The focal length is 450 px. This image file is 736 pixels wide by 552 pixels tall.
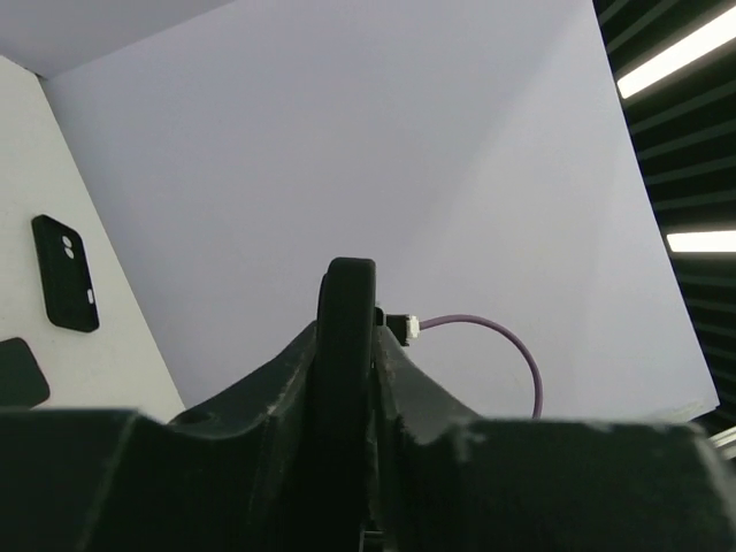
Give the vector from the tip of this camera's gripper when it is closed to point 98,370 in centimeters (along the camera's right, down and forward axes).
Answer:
(-32.7, 9.4, 40.7)

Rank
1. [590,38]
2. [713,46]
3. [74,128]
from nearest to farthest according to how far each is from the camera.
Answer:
[74,128] < [590,38] < [713,46]

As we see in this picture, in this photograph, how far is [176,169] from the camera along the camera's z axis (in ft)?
2.50

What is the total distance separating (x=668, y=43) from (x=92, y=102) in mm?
2392

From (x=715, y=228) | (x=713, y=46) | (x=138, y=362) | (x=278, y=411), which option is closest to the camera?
(x=278, y=411)

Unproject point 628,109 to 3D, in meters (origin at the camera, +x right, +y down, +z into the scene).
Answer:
(1.446, -0.942, 2.460)

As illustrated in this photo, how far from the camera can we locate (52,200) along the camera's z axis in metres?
0.61

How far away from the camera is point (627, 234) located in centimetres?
85.4

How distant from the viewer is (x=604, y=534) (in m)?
0.03

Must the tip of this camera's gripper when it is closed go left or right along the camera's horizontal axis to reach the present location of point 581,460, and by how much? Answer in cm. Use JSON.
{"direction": "right", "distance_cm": 2.0}

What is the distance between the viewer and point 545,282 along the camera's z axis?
2.763 feet

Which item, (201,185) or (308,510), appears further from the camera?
(201,185)

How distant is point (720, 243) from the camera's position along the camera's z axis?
2145 millimetres

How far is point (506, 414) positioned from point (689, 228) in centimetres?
218.1

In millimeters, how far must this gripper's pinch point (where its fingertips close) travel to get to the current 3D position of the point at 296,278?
650

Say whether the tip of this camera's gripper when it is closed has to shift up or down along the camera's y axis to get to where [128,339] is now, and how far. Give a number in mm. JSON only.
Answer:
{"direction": "down", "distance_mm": 68}

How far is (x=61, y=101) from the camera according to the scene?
74.7 centimetres

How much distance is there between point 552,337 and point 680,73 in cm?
193.0

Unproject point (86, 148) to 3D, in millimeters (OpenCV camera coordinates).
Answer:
(-468, -222, 750)

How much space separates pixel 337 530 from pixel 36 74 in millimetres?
910

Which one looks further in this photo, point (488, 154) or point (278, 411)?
point (488, 154)

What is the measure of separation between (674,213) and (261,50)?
2519 millimetres

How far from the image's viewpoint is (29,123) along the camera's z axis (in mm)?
630

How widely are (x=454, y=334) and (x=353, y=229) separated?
0.875ft

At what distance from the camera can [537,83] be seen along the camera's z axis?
32.01 inches

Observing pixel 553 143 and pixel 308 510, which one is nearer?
pixel 308 510

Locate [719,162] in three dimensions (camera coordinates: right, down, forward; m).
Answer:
(1.634, -0.547, 2.063)
